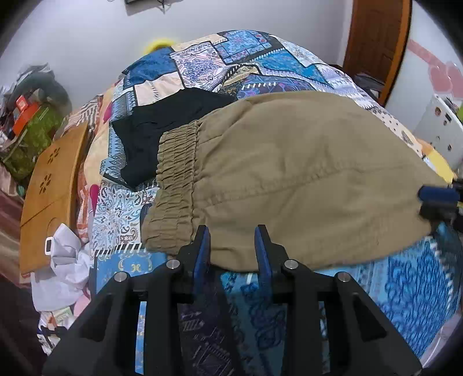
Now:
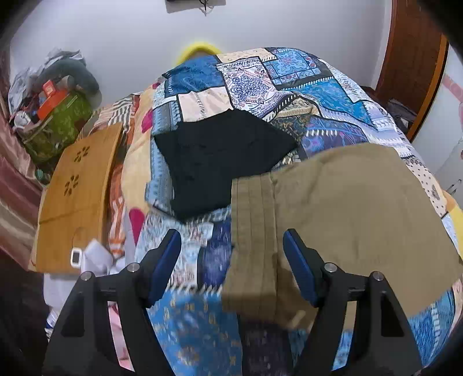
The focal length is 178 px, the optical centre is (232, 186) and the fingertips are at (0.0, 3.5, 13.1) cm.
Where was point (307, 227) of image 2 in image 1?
[227, 152]
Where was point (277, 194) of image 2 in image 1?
[201, 132]
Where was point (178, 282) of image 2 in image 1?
[124, 241]
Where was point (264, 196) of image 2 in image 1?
[188, 136]
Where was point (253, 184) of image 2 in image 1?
[180, 131]
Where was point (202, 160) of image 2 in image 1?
[152, 133]
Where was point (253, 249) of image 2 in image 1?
[173, 183]
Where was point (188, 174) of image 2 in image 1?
[138, 147]
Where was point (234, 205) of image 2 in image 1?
[161, 150]
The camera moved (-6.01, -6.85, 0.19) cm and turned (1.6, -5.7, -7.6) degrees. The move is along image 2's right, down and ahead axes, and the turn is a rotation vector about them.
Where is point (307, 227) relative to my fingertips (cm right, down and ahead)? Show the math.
Match in image 1: (227, 152)
Lens distortion: small
Corrected for the turn = (227, 152) rotated by (-1.6, 5.7, 7.6) degrees = (249, 158)
Shift in y = 158 - 227 = -69 px
Pixels from centre = 158 - 186 = -28 px
Depth = (focal length · move down - pixels from centre · move ahead) / shift = (178 · (-6.85) - (-28) · 0.19) / (-69) = (-1219.3 - (-5.32)) / (-69) = -1213.98 / (-69) = 17.6 cm
Right of the camera ≈ 8.0 cm
Down from the camera ≈ 4.4 cm
From the fingertips = (right, down, depth) - fingertips = (8.0, 4.4, 17.6) - (0.0, 3.5, 13.1) = (8.0, 0.9, 4.5) cm
Between the fingers? no
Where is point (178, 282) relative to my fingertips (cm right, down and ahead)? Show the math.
Match in image 1: (124, 241)
Lens distortion: too large to triangulate
Depth ≈ 21.2 cm
Right of the camera ≈ -7.5 cm
Down from the camera ≈ 13.2 cm
From the fingertips = (right, down, depth) - fingertips = (-7.5, 13.2, 21.2) - (0.0, 3.5, 13.1) = (-7.5, 9.7, 8.1) cm
Between the fingers? no
